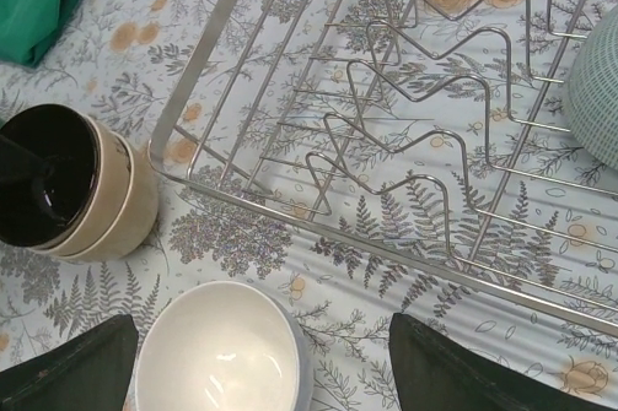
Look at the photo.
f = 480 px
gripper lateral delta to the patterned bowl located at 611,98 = right: 168 millimetres
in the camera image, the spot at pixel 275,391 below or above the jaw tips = below
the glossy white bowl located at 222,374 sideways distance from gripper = left: 30 millimetres
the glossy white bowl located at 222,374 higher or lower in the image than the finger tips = lower
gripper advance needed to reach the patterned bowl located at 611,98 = 130 millimetres
